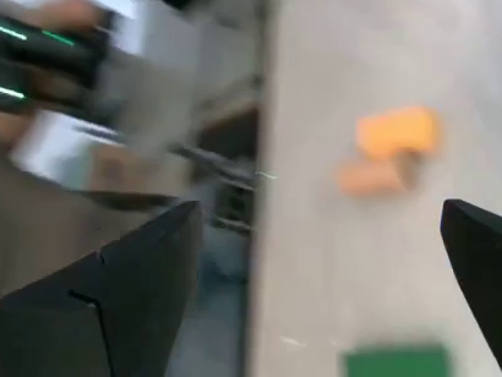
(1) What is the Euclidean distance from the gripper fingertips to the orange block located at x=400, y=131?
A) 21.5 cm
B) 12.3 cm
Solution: A
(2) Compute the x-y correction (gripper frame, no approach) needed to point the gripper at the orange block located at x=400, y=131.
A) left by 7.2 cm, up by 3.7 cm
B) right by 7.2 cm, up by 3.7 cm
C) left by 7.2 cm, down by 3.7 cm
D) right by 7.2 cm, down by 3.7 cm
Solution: D
